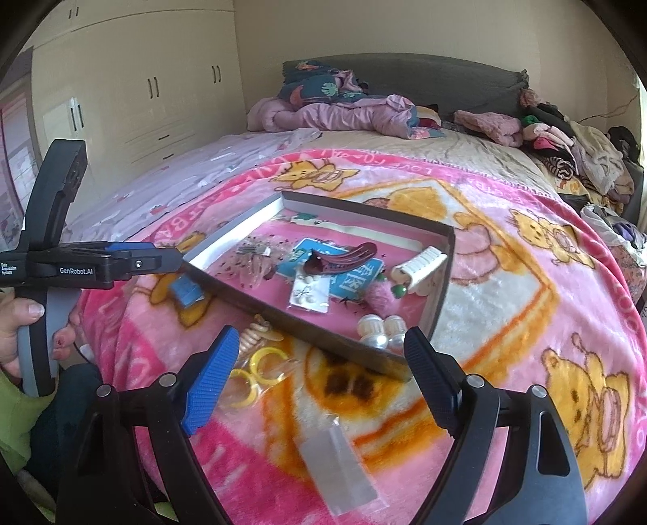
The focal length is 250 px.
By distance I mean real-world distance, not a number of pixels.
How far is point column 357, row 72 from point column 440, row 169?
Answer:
They're about 166.9 centimeters apart.
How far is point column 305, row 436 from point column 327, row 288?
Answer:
They're about 16.1 centimeters apart.
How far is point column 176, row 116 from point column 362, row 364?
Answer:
They're about 262.5 centimeters apart.
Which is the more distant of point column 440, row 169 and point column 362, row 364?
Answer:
Point column 440, row 169 is further.
